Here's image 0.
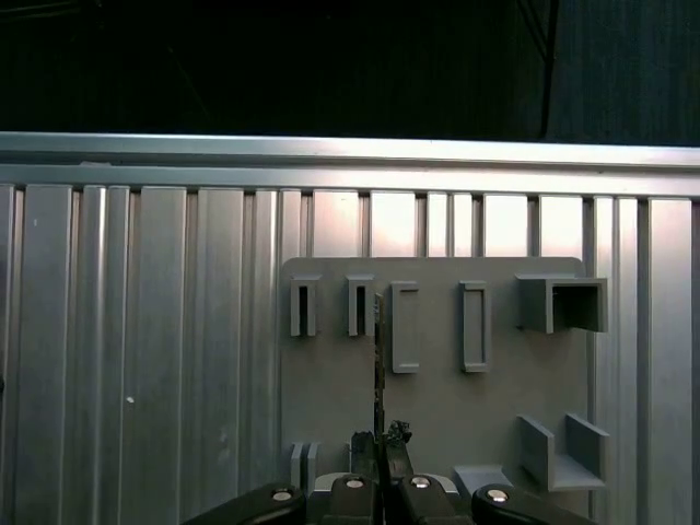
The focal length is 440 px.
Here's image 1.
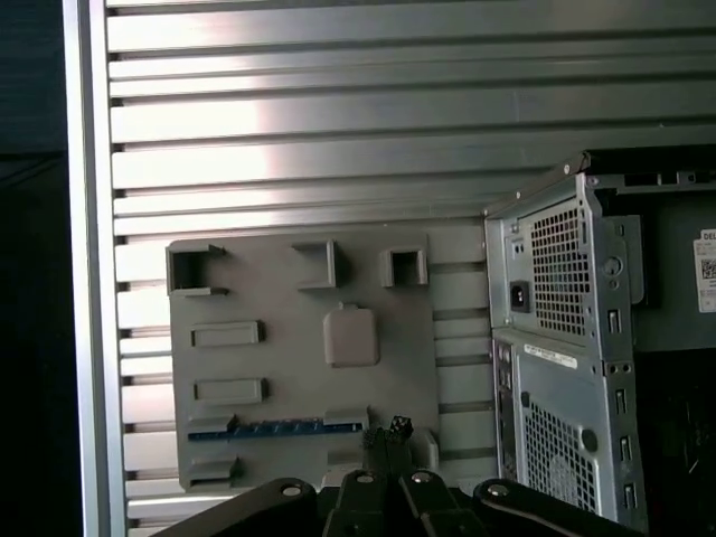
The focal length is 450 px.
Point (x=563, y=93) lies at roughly 38.6 cm from the camera.
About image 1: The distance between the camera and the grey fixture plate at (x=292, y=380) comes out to 36.7 cm.
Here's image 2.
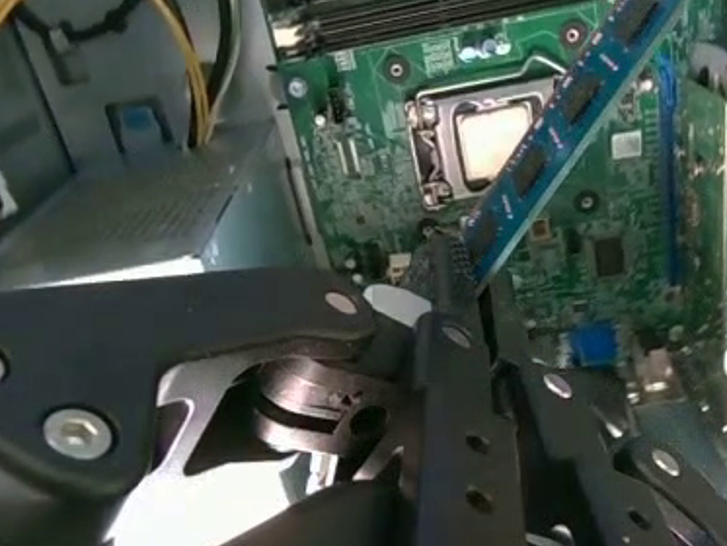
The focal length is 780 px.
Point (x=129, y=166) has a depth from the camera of 34.3 cm.
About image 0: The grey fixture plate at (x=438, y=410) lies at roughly 29.1 cm from the camera.
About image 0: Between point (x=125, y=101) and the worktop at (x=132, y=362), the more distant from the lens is point (x=125, y=101).
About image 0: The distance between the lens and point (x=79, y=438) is 29.1 cm.
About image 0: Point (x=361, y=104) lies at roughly 112.6 cm from the camera.
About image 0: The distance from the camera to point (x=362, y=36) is 113.6 cm.
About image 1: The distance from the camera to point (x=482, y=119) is 38.4 cm.
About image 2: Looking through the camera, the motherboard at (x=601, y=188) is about 35.4 cm away.
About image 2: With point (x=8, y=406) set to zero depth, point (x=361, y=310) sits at 4.6 cm.
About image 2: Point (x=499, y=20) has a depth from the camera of 32.4 cm.
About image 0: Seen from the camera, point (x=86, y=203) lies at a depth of 29.4 cm.
